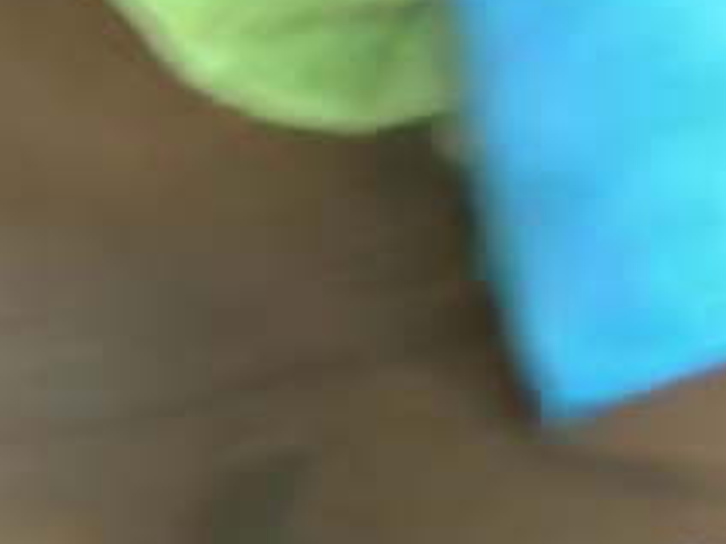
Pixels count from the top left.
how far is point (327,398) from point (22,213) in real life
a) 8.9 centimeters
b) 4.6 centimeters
a
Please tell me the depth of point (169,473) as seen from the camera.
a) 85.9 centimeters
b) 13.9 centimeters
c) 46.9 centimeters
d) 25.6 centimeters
d
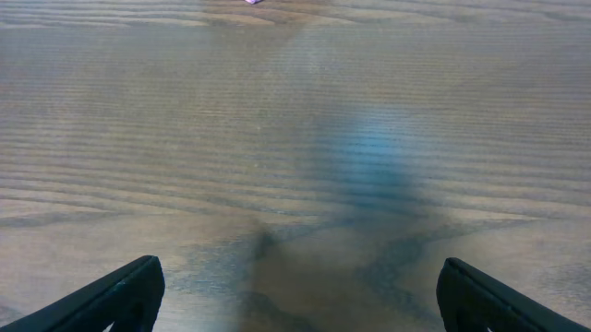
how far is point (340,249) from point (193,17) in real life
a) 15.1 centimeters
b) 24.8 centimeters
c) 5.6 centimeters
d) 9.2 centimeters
b
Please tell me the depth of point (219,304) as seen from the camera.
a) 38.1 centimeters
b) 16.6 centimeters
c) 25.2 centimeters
b
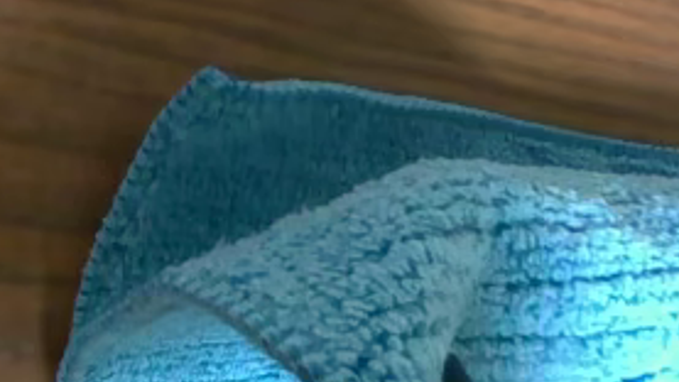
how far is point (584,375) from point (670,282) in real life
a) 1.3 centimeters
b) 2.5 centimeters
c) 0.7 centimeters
b
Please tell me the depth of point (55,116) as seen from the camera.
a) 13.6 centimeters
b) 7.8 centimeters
a
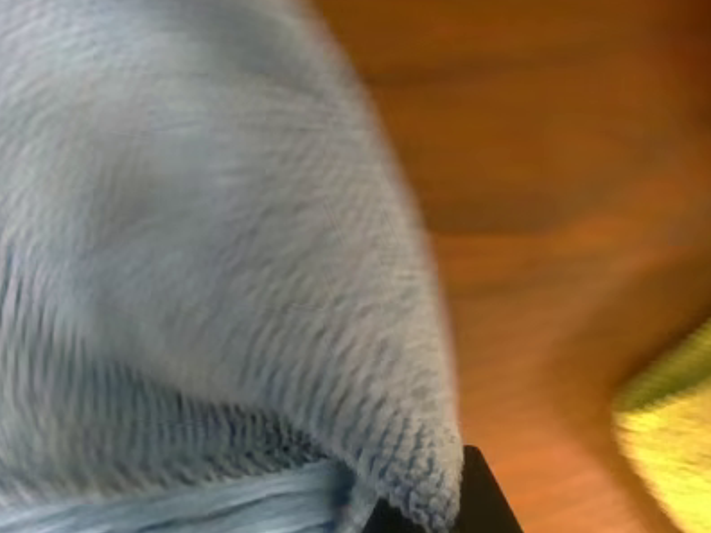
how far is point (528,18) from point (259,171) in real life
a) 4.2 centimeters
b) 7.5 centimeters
b
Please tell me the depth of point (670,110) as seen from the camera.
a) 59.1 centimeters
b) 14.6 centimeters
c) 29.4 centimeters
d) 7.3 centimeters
b
